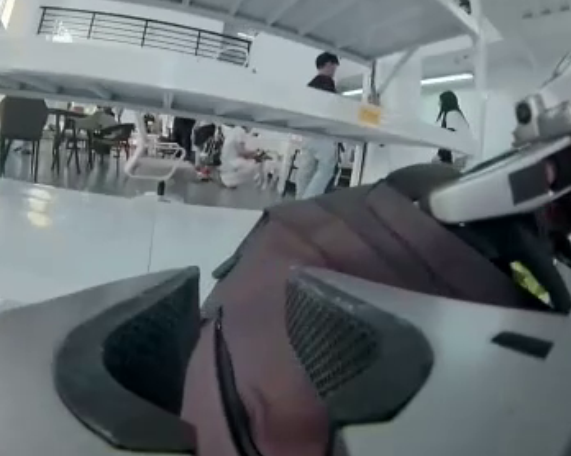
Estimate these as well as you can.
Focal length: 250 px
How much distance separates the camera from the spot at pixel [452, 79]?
about 373.9 centimeters

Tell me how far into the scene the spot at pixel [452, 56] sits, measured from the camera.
about 320.9 centimeters

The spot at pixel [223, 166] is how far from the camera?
about 322.0 centimeters

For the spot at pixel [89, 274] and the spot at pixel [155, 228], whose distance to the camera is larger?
the spot at pixel [155, 228]

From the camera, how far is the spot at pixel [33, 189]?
about 62.2 centimeters

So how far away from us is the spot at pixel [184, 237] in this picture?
about 67.4 centimeters

